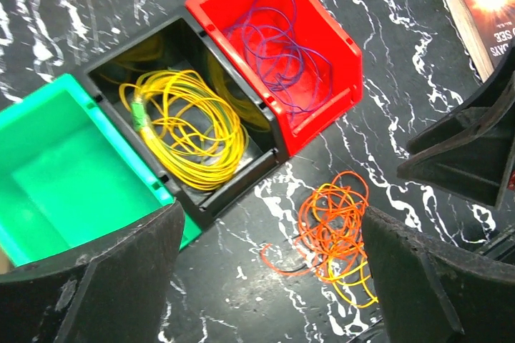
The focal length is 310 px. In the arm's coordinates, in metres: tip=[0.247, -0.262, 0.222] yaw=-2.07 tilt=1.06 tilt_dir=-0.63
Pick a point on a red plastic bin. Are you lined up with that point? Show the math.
Red plastic bin: at (321, 35)
Spot straight below the gripper: (230, 220)
Error right in the image: about 0.087 m
Error up in the image: about 0.201 m
Image right, in the arm's axes = (cos(yaw), sin(yaw)) = (cos(-2.07), sin(-2.07)) = (-0.479, -0.878)
Image up, in the arm's axes = (-sin(yaw), cos(yaw)) = (0.878, -0.479)
Move = error right * image right + error up * image up = 0.087 * (-0.479, -0.878) + 0.201 * (0.878, -0.479) = (0.135, -0.173) m
Goal = tip + move = (0.247, -0.262) + (0.135, -0.173) = (0.382, -0.435) m
Length of the move = sqrt(0.135^2 + (-0.173)^2) = 0.219 m
Lined up (within 0.02 m)? 0.219 >= 0.02, so no
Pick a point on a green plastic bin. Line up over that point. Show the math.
Green plastic bin: at (69, 186)
Spot straight below the gripper: (230, 220)
Error right in the image: about -0.167 m
Error up in the image: about 0.033 m
Image right, in the arm's axes = (cos(yaw), sin(yaw)) = (cos(-2.07), sin(-2.07)) = (-0.479, -0.878)
Image up, in the arm's axes = (-sin(yaw), cos(yaw)) = (0.878, -0.479)
Move = error right * image right + error up * image up = -0.167 * (-0.479, -0.878) + 0.033 * (0.878, -0.479) = (0.109, 0.131) m
Goal = tip + move = (0.247, -0.262) + (0.109, 0.131) = (0.356, -0.131) m
Length of the move = sqrt(0.109^2 + 0.131^2) = 0.170 m
Lined up before the move (within 0.02 m)? 0.170 >= 0.02, so no
